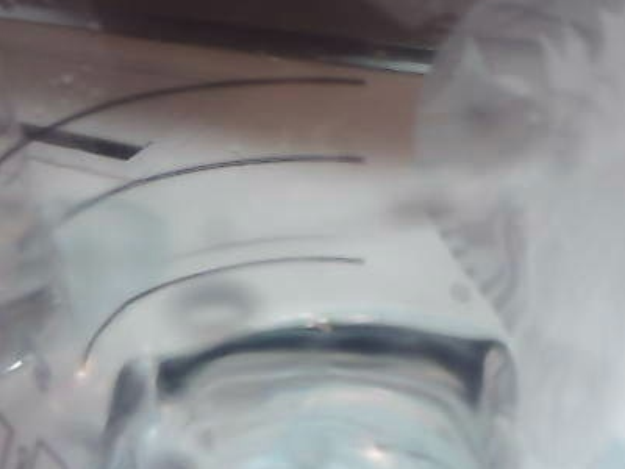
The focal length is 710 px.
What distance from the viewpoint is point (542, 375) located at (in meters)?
0.218

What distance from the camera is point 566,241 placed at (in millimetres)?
278

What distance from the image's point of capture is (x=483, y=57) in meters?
0.373

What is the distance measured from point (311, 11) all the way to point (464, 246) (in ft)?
0.644

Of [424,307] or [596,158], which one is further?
[596,158]

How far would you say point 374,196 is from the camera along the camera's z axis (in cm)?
32.2

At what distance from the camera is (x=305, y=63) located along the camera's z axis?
0.440 m

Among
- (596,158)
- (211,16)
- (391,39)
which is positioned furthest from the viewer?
(211,16)

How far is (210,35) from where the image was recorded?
18.01 inches

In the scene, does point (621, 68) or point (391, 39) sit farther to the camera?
point (391, 39)

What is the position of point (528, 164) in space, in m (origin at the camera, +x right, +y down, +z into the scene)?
(0.101, -0.033, 0.326)

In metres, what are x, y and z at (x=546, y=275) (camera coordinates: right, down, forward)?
(0.088, 0.016, 0.262)

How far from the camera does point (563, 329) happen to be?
237 mm

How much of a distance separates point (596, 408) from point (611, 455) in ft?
0.058

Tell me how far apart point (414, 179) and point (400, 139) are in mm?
36

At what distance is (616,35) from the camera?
34.5 cm

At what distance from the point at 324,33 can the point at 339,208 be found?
0.489 feet

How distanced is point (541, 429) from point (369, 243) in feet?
0.378

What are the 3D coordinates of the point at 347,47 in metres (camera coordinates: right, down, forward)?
(0.021, -0.111, 0.426)

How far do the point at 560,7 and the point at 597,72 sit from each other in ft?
0.127

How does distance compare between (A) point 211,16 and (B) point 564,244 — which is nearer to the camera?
(B) point 564,244

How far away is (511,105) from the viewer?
1.173 feet

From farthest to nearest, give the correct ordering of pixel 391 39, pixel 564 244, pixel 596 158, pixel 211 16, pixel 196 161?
pixel 211 16, pixel 391 39, pixel 196 161, pixel 596 158, pixel 564 244
